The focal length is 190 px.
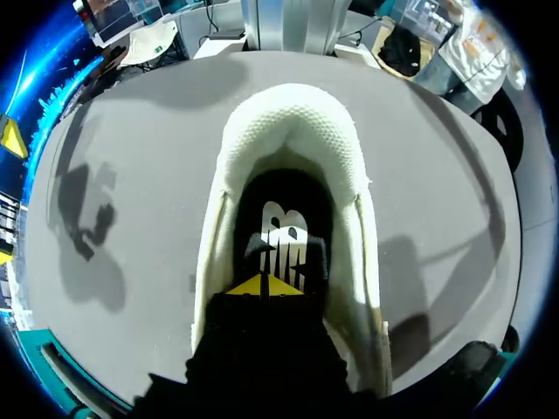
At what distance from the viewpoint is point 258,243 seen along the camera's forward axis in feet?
0.39

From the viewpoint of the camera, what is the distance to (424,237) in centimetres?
15.4

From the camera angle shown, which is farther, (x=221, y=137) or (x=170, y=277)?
(x=221, y=137)

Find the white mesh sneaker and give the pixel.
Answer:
(293, 131)

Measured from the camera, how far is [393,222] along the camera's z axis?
6.24 inches

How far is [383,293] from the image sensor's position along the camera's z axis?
0.14m

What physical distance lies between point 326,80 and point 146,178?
262mm

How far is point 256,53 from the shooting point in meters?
0.22

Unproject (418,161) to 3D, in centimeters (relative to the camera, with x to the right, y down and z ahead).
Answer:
(18.6, -6.1, 17.6)

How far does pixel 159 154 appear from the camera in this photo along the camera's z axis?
0.582 feet

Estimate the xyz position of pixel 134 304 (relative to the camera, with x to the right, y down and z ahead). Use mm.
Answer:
(-149, 103, 138)

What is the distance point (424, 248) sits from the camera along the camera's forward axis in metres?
0.15

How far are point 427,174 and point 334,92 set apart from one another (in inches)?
6.35

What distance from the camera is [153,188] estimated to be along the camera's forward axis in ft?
0.55

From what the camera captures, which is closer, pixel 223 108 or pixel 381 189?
pixel 381 189

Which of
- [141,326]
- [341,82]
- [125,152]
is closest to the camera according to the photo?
[141,326]

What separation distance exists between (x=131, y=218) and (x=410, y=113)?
398 millimetres

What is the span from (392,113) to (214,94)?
24.3 centimetres
